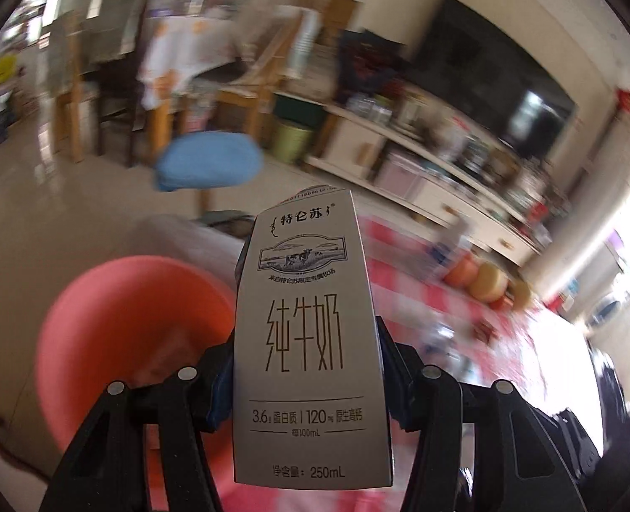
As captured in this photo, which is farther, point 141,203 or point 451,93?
point 451,93

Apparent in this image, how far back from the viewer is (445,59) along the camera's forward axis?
1.029 metres

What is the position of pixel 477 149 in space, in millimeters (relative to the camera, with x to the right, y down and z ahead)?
(1042, -684, 1320)

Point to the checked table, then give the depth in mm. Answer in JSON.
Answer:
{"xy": [412, 282], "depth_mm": 410}

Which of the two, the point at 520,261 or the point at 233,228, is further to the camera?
the point at 520,261

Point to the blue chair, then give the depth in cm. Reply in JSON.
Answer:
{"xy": [209, 160], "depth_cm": 50.0}

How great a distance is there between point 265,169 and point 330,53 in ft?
2.594

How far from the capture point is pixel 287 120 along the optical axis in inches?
52.91

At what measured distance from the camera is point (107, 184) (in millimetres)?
889

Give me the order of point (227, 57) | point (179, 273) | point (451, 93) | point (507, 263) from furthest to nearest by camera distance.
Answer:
point (507, 263), point (451, 93), point (227, 57), point (179, 273)

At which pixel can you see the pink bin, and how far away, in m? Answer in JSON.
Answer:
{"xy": [114, 328], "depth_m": 0.205}

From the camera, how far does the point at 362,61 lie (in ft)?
3.409

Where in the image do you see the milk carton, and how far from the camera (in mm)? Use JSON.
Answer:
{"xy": [307, 349], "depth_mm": 88}

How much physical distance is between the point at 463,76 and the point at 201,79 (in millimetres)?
1446

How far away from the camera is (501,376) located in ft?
1.073

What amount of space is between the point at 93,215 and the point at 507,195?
7.275 ft

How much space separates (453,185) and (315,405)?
159.9 cm

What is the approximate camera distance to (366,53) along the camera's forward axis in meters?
1.057

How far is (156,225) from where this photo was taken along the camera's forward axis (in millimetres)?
300

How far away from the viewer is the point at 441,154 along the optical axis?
121.1 cm

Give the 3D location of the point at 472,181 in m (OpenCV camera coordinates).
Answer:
(0.924, -0.435, 1.269)
